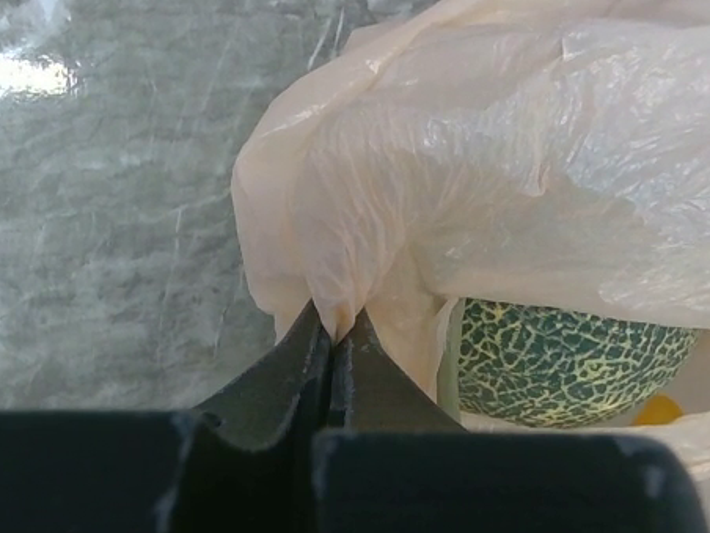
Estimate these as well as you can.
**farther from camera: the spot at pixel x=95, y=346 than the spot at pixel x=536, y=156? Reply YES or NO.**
YES

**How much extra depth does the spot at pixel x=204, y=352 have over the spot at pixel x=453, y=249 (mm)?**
123 mm

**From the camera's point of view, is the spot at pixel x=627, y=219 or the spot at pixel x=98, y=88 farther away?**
the spot at pixel x=98, y=88

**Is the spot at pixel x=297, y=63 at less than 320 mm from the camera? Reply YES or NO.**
YES

